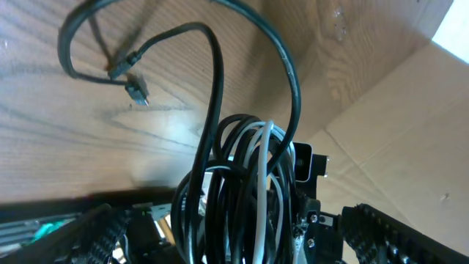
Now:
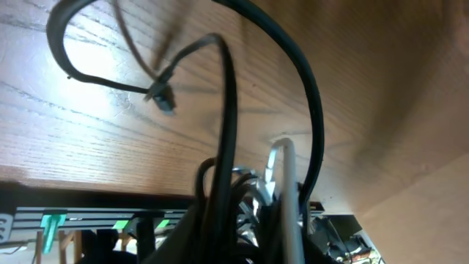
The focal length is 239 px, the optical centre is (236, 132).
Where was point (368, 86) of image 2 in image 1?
[230, 54]
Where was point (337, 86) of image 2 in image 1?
[192, 50]
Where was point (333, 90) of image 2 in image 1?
[188, 55]
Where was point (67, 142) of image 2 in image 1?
out of view
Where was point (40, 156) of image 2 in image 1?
out of view
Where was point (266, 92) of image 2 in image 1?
[85, 45]
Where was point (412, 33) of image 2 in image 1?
out of view
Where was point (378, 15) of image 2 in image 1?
out of view
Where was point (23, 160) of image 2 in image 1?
out of view
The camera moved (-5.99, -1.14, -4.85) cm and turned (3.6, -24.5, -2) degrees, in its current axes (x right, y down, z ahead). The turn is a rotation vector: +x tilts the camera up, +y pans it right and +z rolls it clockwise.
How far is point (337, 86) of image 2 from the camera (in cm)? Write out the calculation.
In image 1: (192, 50)
Lens distortion: small
With the camera's turn undone = (192, 50) rotated by (-3.6, 24.5, 2) degrees = (298, 66)
Parallax in x = 298 - 337 = -39 px
Pixels from centre = 298 - 236 = 62 px
Depth = (focal length * move right - pixels from centre * move ahead) / parallax = (239 * (-5.99) - 62 * (-4.85)) / (-39) = (-1431.61 - (-300.7)) / (-39) = -1130.91 / (-39) = 29.0 cm
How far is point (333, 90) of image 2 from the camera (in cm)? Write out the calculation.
In image 1: (188, 55)
Lens distortion: small
With the camera's turn undone = (188, 55) rotated by (-3.6, 24.5, 2) degrees = (294, 71)
Parallax in x = 294 - 333 = -39 px
Pixels from centre = 294 - 236 = 58 px
Depth = (focal length * move right - pixels from centre * move ahead) / parallax = (239 * (-5.99) - 58 * (-4.85)) / (-39) = (-1431.61 - (-281.3)) / (-39) = -1150.31 / (-39) = 29.5 cm
